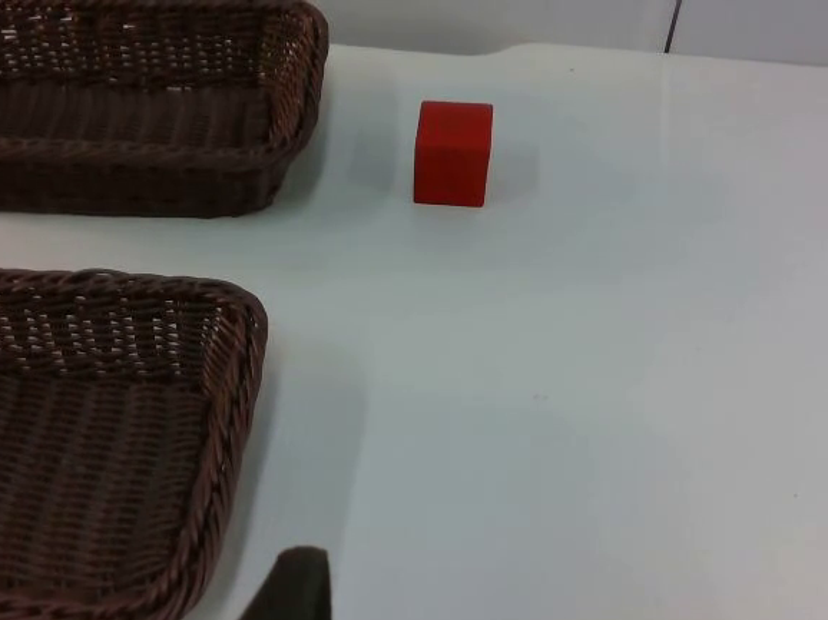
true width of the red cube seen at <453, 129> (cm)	4.7
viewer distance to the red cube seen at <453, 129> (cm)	57.2
